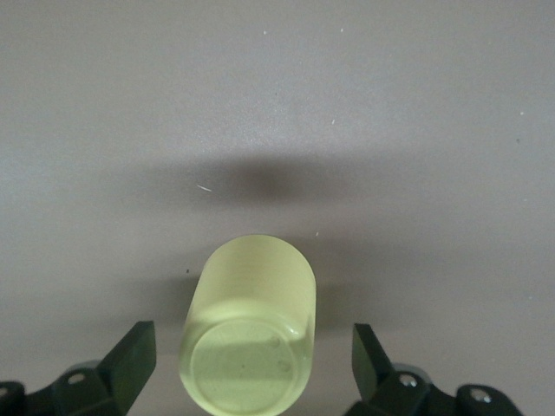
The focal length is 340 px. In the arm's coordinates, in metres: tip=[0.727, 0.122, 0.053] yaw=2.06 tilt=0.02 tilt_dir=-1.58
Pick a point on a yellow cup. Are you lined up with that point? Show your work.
Yellow cup: at (250, 326)
Going straight down, the gripper lands at: (257, 331)
Offset right in the picture ≈ 0.000 m
Offset up in the picture ≈ 0.016 m
Picture right, in the arm's axes = (cos(yaw), sin(yaw)) = (cos(2.06), sin(2.06)) = (-0.470, 0.883)
Picture up, in the arm's axes = (-sin(yaw), cos(yaw)) = (-0.883, -0.470)
Move = offset right × picture right + offset up × picture up = 0.000 × (-0.470, 0.883) + 0.016 × (-0.883, -0.470) = (-0.014, -0.008) m
Goal = tip + move = (0.727, 0.122) + (-0.014, -0.008) = (0.713, 0.114) m
Distance to move = √((-0.014)² + (-0.008)²) = 0.016 m
Lined up (within 0.02 m)? 0.016 < 0.02, so yes
